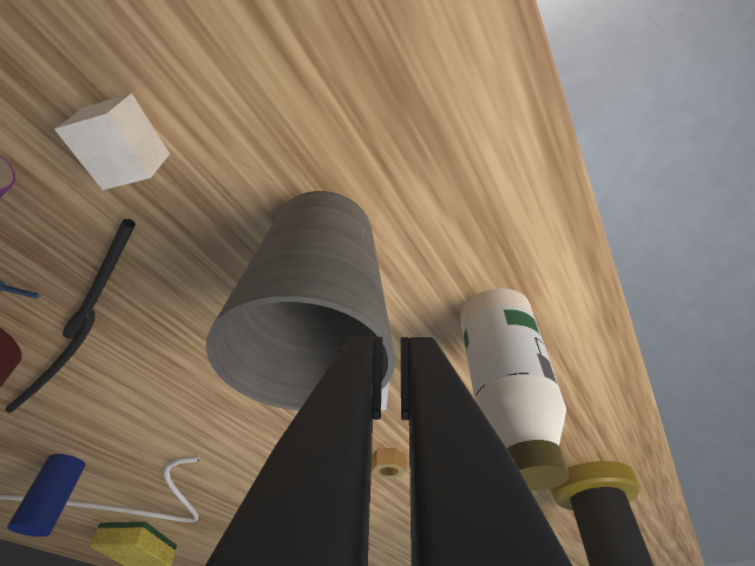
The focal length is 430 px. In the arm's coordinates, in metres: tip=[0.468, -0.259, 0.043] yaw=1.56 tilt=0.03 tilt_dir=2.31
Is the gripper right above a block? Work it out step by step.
Block: pixel (115, 142)
Where the gripper would land: (387, 113)
Gap right in the image ≈ -0.120 m
Gap up in the image ≈ -0.002 m
Image right, in the arm's axes = (cos(yaw), sin(yaw)) = (cos(1.56), sin(1.56)) = (0.011, 1.000)
Image up, in the arm's axes = (-sin(yaw), cos(yaw)) = (-1.000, 0.011)
Move = gap right · image right + gap up · image up = -0.120 · (0.011, 1.000) + (-0.002) · (-1.000, 0.011) = (0.001, -0.120) m
New position = tip + move = (0.468, -0.259) + (0.001, -0.120) = (0.469, -0.379) m
Length of the move = √(0.001² + (-0.120)²) = 0.120 m
Lined up (within 0.02 m)? 0.120 ≥ 0.02, so no
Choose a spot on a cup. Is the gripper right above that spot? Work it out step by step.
Cup: pixel (297, 335)
Where the gripper would land: (387, 113)
Gap right in the image ≈ -0.049 m
Gap up in the image ≈ -0.100 m
Image right, in the arm's axes = (cos(yaw), sin(yaw)) = (cos(1.56), sin(1.56)) = (0.011, 1.000)
Image up, in the arm's axes = (-sin(yaw), cos(yaw)) = (-1.000, 0.011)
Move = gap right · image right + gap up · image up = -0.049 · (0.011, 1.000) + (-0.100) · (-1.000, 0.011) = (0.099, -0.050) m
New position = tip + move = (0.468, -0.259) + (0.099, -0.050) = (0.567, -0.309) m
Length of the move = √(0.099² + (-0.050)²) = 0.111 m
Lined up (within 0.02 m)? 0.111 ≥ 0.02, so no
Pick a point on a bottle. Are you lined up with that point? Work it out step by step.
Bottle: pixel (516, 383)
Where the gripper would land: (387, 113)
Gap right in the image ≈ 0.068 m
Gap up in the image ≈ -0.117 m
Image right, in the arm's axes = (cos(yaw), sin(yaw)) = (cos(1.56), sin(1.56)) = (0.011, 1.000)
Image up, in the arm's axes = (-sin(yaw), cos(yaw)) = (-1.000, 0.011)
Move = gap right · image right + gap up · image up = 0.068 · (0.011, 1.000) + (-0.117) · (-1.000, 0.011) = (0.118, 0.067) m
New position = tip + move = (0.468, -0.259) + (0.118, 0.067) = (0.586, -0.192) m
Length of the move = √(0.118² + 0.067²) = 0.136 m
Lined up (within 0.02 m)? 0.136 ≥ 0.02, so no
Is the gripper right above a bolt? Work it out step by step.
Bolt: pixel (18, 290)
Where the gripper would land: (387, 113)
Gap right in the image ≈ -0.243 m
Gap up in the image ≈ -0.112 m
Image right, in the arm's axes = (cos(yaw), sin(yaw)) = (cos(1.56), sin(1.56)) = (0.011, 1.000)
Image up, in the arm's axes = (-sin(yaw), cos(yaw)) = (-1.000, 0.011)
Move = gap right · image right + gap up · image up = -0.243 · (0.011, 1.000) + (-0.112) · (-1.000, 0.011) = (0.109, -0.244) m
New position = tip + move = (0.468, -0.259) + (0.109, -0.244) = (0.577, -0.503) m
Length of the move = √(0.109² + (-0.244)²) = 0.267 m
Lined up (within 0.02 m)? 0.267 ≥ 0.02, so no
